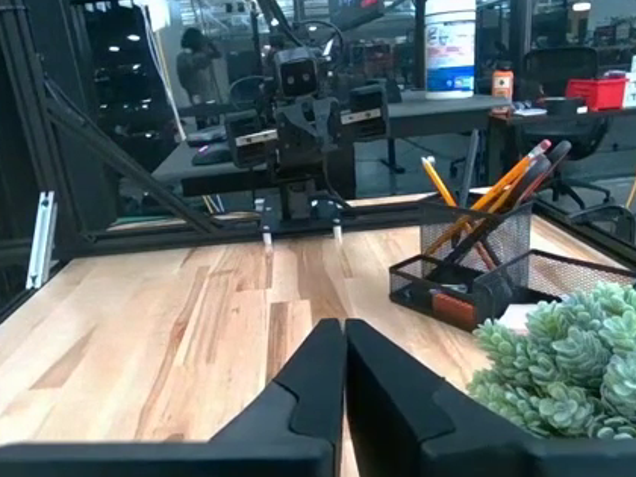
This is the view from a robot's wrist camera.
| point (542, 270) camera range | 57.6 cm |
| closest to lens, point (223, 156) or point (168, 300) | Point (168, 300) |
| point (223, 156) to point (235, 312) straight line | 62.7 cm |
| depth to point (103, 270) | 70.5 cm |
| point (320, 103) z distance from camera | 56.2 cm |
| distance camera to point (235, 312) | 53.7 cm |
